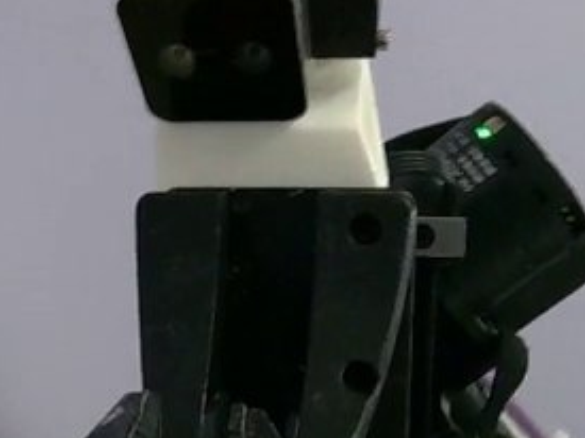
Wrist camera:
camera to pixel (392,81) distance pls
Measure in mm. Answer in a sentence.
Measured from the camera, pixel (392,81) is 801 mm away.
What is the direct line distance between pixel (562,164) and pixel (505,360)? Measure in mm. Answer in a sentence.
A straight line from pixel (562,164) to pixel (505,360) would be 518 mm long.
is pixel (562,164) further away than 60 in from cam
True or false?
False
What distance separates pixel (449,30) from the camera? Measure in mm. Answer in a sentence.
The range from the camera to pixel (449,30) is 800 mm.
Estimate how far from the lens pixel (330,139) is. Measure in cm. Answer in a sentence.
The distance from the camera to pixel (330,139) is 20.9 cm.
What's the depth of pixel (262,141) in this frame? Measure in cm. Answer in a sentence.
From the viewpoint of this photo, pixel (262,141) is 21.3 cm away.
